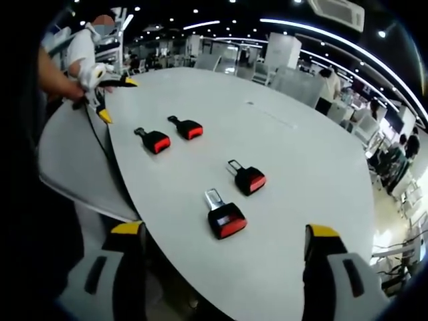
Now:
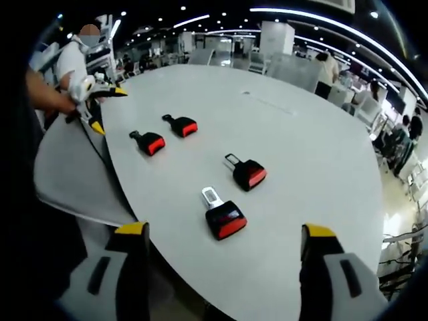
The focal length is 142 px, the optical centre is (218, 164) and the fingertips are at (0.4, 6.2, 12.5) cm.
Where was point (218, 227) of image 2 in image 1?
[219, 228]
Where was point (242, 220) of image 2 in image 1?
[243, 221]
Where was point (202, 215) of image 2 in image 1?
[204, 215]
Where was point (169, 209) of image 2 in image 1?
[172, 207]
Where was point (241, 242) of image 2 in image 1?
[241, 243]
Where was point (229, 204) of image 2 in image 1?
[231, 206]
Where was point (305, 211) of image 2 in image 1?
[301, 218]
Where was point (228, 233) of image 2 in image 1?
[229, 233]
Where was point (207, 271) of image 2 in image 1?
[207, 269]
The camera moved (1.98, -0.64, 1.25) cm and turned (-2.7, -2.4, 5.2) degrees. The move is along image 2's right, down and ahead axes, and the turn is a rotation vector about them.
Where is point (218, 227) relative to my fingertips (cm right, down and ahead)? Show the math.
Same point in image 1: (219, 228)
Lens distortion: too large to triangulate
Estimated depth ~ 18.2 cm
Right of the camera ~ -0.1 cm
Down from the camera ~ 8.8 cm
Offset = (right, down, depth) - fingertips = (-0.1, 8.8, 18.2) - (0.4, 6.2, 12.5) = (-0.5, 2.6, 5.7) cm
Between the fingers? no
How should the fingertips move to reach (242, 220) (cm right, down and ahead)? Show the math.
Same point in image 1: (243, 221)
Lens distortion: too large to triangulate
Estimated depth ~ 19.1 cm
Right of the camera ~ 3.5 cm
Down from the camera ~ 8.1 cm
Offset = (right, down, depth) - fingertips = (3.5, 8.1, 19.1) - (0.4, 6.2, 12.5) = (3.1, 1.9, 6.6) cm
Between the fingers? no
